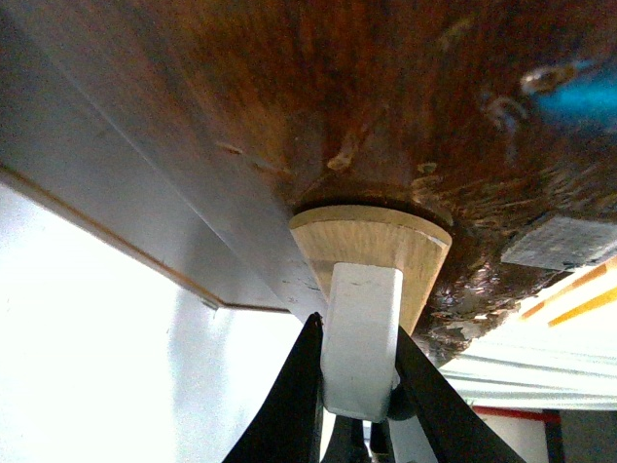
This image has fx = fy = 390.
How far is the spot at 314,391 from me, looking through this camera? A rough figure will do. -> 7 centimetres
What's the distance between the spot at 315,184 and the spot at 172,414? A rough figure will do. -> 31 centimetres
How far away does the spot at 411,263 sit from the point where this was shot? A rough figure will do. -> 8 centimetres
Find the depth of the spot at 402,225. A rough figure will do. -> 7 centimetres
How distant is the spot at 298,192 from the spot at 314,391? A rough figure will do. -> 4 centimetres
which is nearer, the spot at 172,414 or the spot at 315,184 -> the spot at 315,184
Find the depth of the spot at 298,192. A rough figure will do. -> 7 centimetres
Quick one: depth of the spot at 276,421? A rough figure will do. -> 7 centimetres
